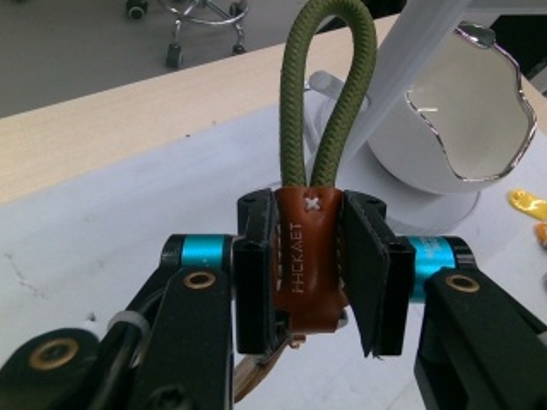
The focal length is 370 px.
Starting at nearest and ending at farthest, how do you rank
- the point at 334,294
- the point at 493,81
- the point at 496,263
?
the point at 334,294 < the point at 493,81 < the point at 496,263

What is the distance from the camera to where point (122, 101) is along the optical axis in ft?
1.034

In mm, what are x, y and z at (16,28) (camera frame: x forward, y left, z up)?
(1074, 754, 518)

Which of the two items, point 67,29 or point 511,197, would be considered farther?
point 67,29

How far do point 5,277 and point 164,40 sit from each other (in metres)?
1.189

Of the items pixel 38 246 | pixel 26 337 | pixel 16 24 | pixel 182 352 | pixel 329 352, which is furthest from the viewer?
pixel 16 24

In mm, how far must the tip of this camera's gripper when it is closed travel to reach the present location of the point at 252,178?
184

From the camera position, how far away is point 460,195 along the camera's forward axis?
0.336 meters

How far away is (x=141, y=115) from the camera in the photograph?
314 mm

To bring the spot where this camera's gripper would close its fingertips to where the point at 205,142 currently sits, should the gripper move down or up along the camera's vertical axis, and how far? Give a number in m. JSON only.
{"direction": "up", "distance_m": 0.058}

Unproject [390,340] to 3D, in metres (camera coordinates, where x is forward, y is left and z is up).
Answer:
(0.076, -0.024, -0.028)

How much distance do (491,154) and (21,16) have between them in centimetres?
133.3

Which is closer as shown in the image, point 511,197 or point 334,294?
point 334,294

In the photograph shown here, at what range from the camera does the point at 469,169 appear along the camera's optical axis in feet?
1.043

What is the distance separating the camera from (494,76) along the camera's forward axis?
0.305m

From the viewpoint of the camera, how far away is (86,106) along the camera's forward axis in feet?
0.993

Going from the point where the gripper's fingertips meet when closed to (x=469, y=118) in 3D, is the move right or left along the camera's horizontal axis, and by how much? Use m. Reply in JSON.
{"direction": "right", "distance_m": 0.163}

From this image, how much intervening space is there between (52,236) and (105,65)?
1049 millimetres

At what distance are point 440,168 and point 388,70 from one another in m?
0.134

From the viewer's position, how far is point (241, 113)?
34.8cm

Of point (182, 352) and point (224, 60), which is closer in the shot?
point (182, 352)

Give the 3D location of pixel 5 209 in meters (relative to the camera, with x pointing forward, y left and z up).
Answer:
(0.229, 0.167, -0.003)

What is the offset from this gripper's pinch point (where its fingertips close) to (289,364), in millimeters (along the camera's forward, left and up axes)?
(122, -1, -94)

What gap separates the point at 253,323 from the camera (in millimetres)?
76

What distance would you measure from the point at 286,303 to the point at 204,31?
1.372 metres

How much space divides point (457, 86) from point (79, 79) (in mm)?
1064

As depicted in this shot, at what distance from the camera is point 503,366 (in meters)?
0.050
